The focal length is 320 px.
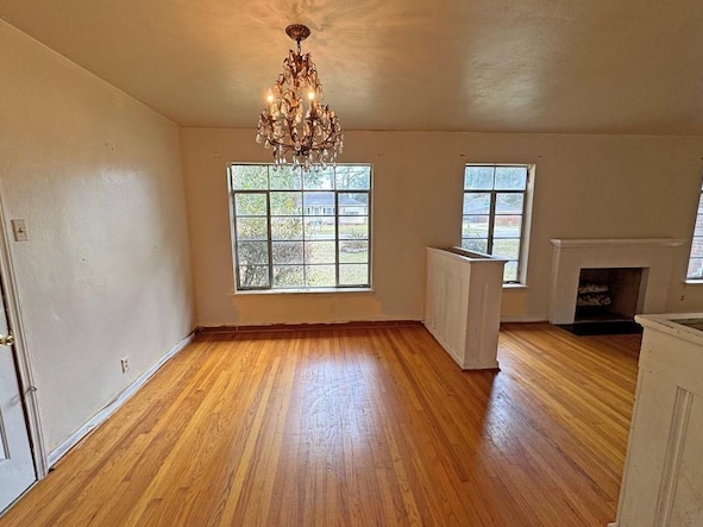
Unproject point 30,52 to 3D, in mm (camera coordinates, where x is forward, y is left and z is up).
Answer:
(1739, 1774, 1163)

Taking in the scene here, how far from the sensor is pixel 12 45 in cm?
164

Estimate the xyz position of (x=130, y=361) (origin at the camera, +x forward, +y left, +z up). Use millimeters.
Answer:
(2614, 1833, -805)

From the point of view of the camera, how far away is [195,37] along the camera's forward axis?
1.72 meters

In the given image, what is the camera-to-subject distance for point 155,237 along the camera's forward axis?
9.98 ft

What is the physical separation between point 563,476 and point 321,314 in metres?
2.85

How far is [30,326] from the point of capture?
172 centimetres

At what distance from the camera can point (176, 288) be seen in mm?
3464

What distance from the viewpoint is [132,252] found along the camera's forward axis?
106 inches

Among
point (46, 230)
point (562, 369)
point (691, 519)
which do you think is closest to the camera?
point (691, 519)

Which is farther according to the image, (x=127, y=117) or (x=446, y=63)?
(x=127, y=117)

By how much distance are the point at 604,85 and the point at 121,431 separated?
4.31 metres

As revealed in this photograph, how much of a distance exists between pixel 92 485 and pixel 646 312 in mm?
6074

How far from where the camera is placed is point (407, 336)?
12.8ft

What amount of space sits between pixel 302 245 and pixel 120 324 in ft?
6.85

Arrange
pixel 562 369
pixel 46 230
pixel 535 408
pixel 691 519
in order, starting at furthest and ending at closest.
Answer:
pixel 562 369, pixel 535 408, pixel 46 230, pixel 691 519

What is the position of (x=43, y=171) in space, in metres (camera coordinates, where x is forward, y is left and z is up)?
(1.83, 1.79, 0.53)

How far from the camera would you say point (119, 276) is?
2.51 m

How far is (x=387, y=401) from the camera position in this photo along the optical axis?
8.32 ft

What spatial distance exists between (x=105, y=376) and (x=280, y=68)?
250cm

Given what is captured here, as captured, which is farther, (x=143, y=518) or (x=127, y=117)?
(x=127, y=117)

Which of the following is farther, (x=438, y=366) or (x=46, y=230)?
(x=438, y=366)

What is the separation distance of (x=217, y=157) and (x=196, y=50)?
76.6 inches
